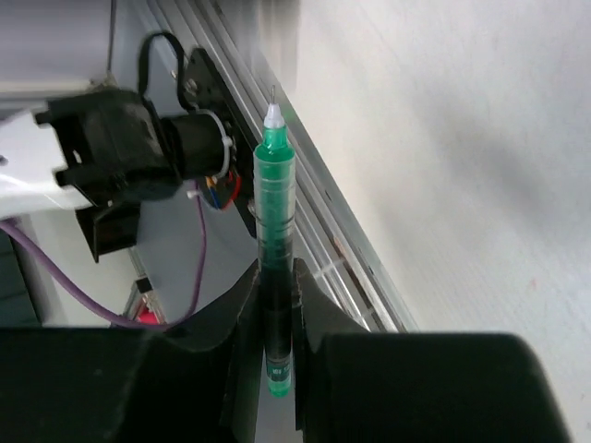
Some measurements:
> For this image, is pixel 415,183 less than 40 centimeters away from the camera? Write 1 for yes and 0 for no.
1
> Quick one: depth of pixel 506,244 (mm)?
190
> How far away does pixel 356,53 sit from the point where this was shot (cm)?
23.0
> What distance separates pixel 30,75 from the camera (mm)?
532
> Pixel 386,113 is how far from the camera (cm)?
22.4
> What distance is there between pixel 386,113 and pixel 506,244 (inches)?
4.1
